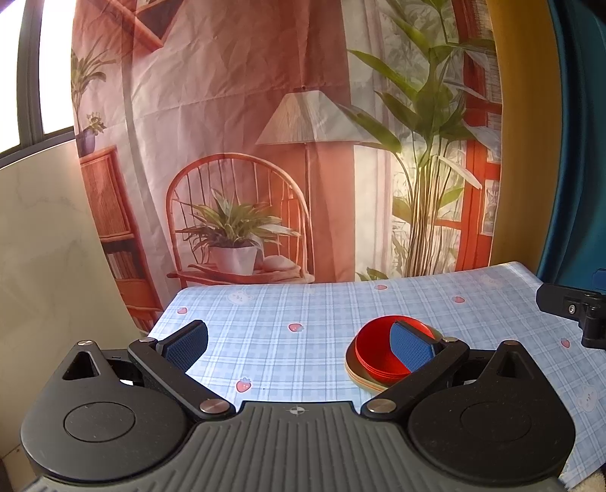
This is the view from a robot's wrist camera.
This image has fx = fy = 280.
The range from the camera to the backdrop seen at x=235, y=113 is 54.9 centimetres.
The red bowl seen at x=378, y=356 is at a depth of 39.8 centimetres.
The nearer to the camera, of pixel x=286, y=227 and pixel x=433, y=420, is pixel x=433, y=420.
